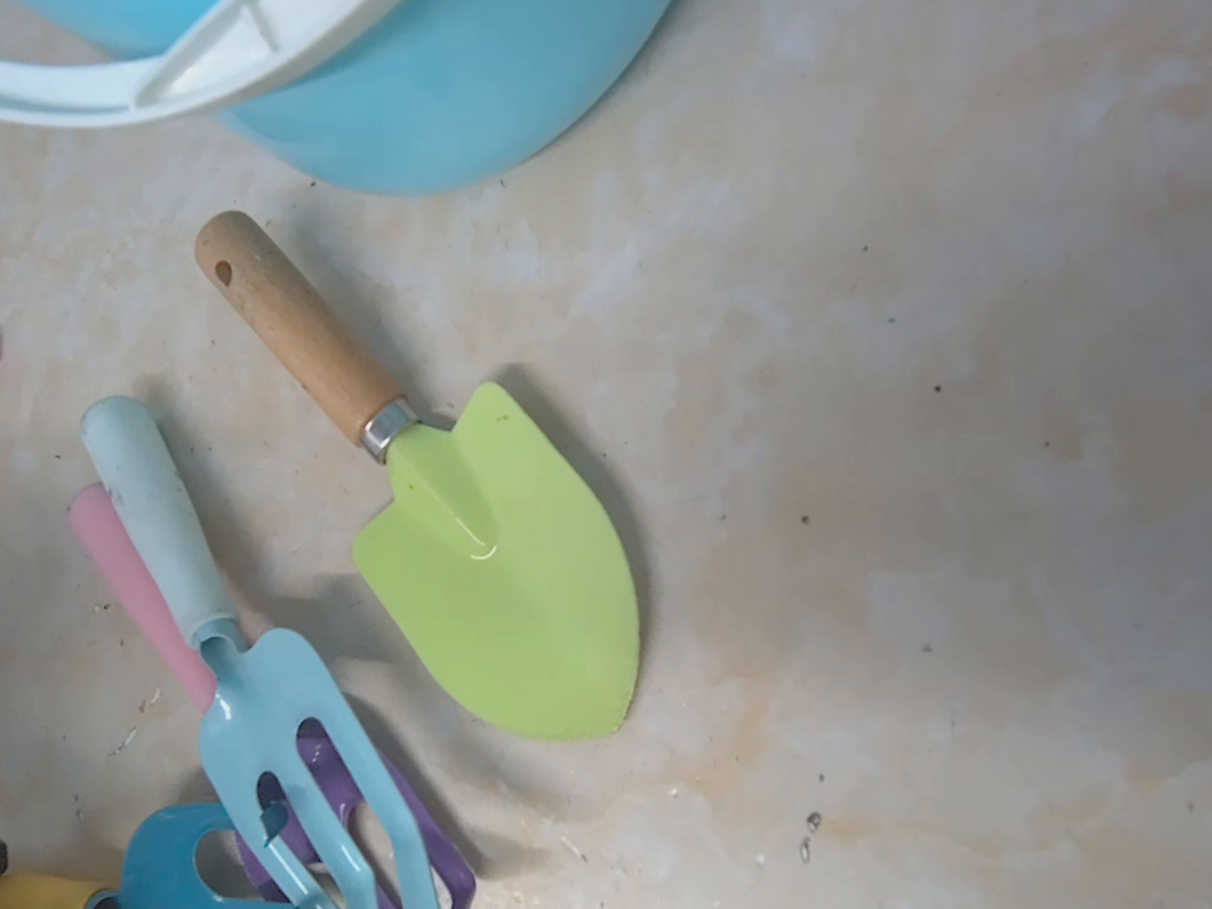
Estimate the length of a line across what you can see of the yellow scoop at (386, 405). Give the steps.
Physical span ≈ 17.7 cm
Edges: (257, 224), (615, 728)
Span in the image = √((615 - 257)² + (728 - 224)²) = 618 px
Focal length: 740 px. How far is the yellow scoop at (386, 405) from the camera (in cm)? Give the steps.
Distance = focal length · physical span / span in the image = 740 · 17.7 / 618 = 21.2 cm
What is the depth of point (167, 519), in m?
0.256
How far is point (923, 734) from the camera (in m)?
0.170
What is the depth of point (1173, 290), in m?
0.153
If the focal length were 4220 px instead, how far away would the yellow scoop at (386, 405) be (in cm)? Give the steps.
Distance = focal length · physical span / span in the image = 4220 · 17.7 / 618 = 120.9 cm
